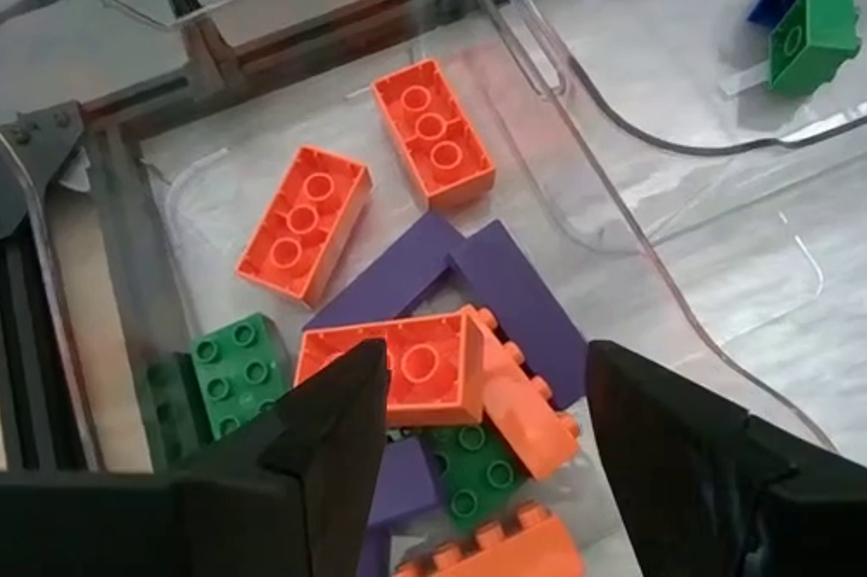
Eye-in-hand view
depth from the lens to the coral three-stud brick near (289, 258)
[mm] Estimated at 238 mm.
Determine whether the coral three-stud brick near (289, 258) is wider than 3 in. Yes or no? No.
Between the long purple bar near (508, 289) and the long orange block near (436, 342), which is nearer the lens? The long orange block is closer.
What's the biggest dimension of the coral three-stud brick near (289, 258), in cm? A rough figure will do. I make the coral three-stud brick near (289, 258) about 6 cm.
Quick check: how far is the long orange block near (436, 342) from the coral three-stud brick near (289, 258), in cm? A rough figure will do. About 9 cm apart.
